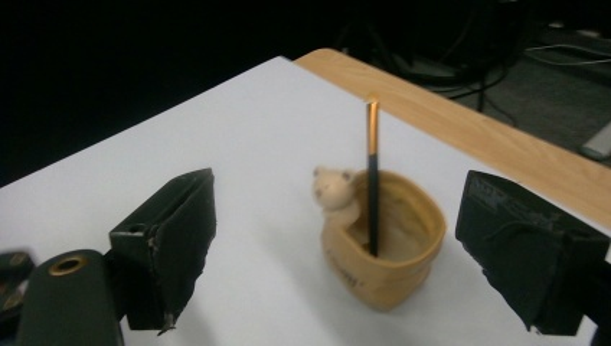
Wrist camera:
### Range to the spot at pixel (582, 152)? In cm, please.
108.1 centimetres

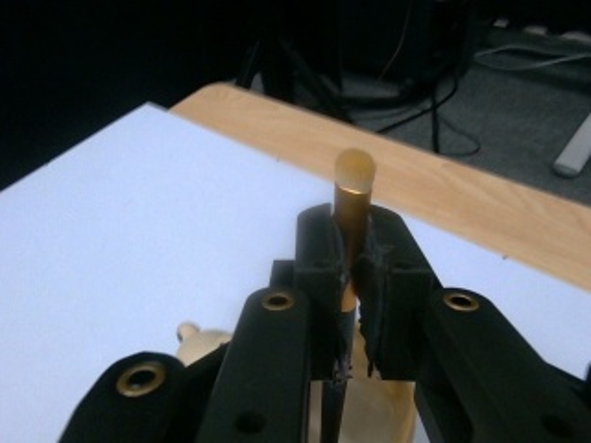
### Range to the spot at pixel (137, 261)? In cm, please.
30.1 centimetres

